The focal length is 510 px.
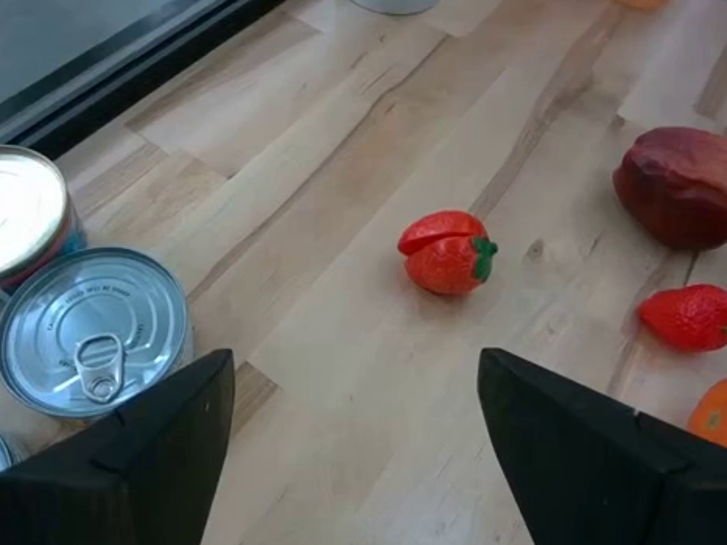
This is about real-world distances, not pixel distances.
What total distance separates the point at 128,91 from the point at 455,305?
25.9 cm

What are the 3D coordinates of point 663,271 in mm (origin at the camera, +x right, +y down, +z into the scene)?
(182, 0, 325)

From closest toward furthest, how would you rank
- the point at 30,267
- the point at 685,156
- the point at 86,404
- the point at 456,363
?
the point at 86,404, the point at 30,267, the point at 456,363, the point at 685,156

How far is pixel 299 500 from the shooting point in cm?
22.6

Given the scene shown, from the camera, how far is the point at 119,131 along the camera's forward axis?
323mm

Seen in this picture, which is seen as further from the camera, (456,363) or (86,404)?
(456,363)

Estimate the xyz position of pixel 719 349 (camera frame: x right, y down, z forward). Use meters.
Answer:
(0.199, 0.044, 0.301)

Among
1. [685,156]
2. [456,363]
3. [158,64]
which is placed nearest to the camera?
[456,363]

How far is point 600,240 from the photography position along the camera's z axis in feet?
1.08

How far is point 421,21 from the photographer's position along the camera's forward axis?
0.43 meters

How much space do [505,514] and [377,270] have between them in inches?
5.49

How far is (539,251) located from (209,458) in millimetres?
274

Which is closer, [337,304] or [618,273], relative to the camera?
[337,304]

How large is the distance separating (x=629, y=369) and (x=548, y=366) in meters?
0.04

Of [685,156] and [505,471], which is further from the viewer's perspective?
[685,156]

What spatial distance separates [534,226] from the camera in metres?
0.33

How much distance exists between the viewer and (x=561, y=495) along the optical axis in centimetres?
8.0

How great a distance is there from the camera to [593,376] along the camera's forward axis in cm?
28.1

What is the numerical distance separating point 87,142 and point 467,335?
268 millimetres

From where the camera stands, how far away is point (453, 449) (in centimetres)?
24.9

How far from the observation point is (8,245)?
0.734 ft

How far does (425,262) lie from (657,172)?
15.1 cm

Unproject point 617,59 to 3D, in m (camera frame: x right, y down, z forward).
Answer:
(0.206, -0.174, 0.433)
